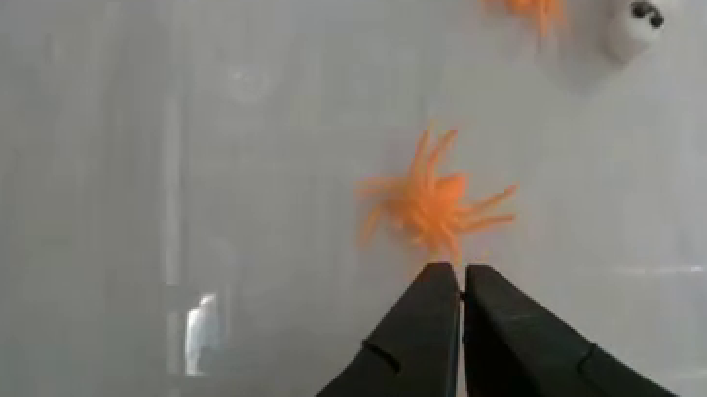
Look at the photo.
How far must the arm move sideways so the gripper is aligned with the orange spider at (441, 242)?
Left by 4 mm.
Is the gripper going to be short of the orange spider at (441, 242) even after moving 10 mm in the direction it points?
Yes.
